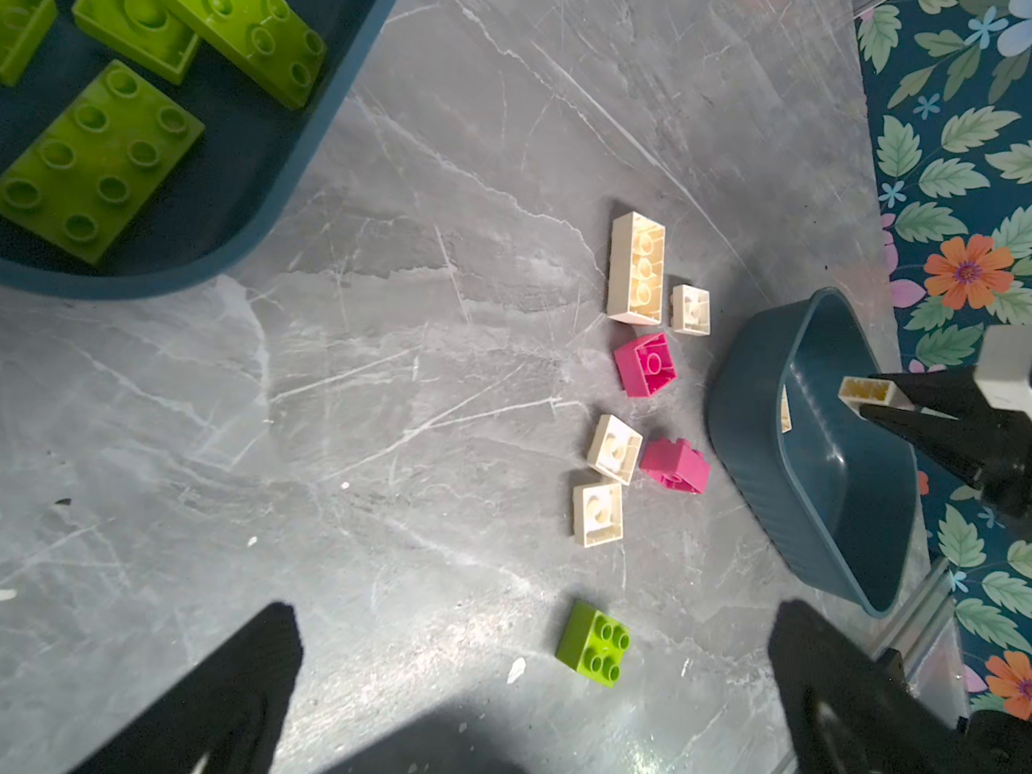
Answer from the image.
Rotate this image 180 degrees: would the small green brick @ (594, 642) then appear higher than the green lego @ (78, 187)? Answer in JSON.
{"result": "yes"}

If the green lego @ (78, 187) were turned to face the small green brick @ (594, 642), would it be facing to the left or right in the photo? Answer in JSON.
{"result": "right"}

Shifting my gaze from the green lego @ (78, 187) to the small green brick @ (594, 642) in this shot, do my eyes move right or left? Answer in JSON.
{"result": "right"}

